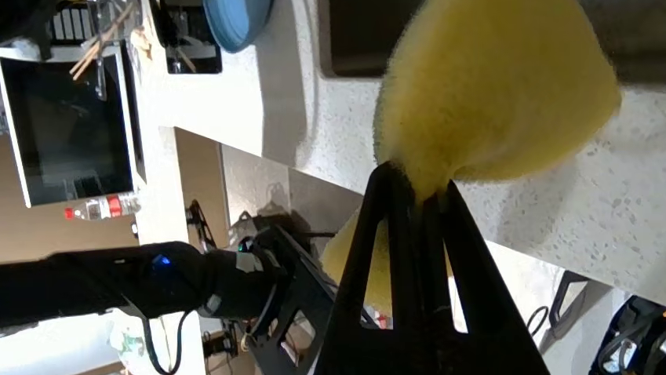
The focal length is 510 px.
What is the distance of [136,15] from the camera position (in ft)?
3.795

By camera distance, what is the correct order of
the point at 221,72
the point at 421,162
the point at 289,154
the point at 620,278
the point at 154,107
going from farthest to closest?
the point at 154,107, the point at 221,72, the point at 289,154, the point at 620,278, the point at 421,162

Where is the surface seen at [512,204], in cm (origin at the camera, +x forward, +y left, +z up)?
(29.9, -10.9, -1.0)

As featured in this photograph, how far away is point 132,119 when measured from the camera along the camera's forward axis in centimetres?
140.8

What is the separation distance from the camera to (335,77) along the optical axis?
1.547 ft

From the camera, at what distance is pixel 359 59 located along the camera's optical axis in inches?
19.80

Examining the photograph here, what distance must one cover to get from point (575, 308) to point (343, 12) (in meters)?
0.829

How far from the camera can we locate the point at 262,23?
0.572 m

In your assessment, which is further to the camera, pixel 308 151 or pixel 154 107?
pixel 154 107

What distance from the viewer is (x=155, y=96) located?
113.4 centimetres

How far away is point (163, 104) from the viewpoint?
1086mm

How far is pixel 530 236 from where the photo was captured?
29.1cm

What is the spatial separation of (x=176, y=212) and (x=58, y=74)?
0.438 m

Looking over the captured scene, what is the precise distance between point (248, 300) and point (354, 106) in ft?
1.012

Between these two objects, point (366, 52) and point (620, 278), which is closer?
point (620, 278)

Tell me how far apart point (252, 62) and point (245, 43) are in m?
0.035

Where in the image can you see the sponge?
(495, 63)

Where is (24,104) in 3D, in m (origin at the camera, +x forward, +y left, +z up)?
(1.254, 0.738, 0.198)
